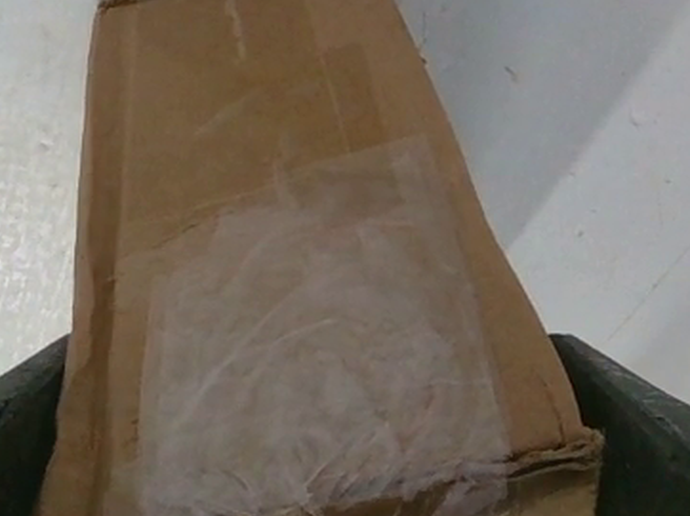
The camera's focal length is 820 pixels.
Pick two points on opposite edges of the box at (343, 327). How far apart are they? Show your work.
True span ≈ 7.1 cm
Edges: (75, 327), (542, 327)
Apparent span = 542 − 75 = 467 px
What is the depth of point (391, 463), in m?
0.10
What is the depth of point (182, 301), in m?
0.13
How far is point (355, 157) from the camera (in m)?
0.15
